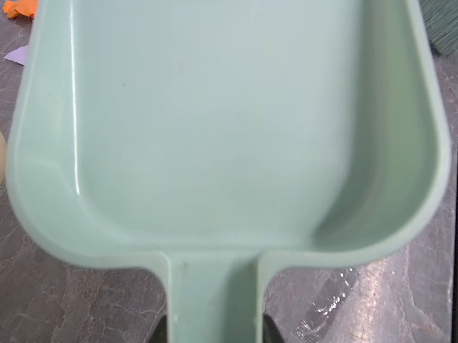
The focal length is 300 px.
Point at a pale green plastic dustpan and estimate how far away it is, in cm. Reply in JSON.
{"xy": [230, 134], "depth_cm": 12.0}
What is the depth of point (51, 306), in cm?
22.5
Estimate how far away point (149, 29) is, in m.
0.128
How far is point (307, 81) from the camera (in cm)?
12.0
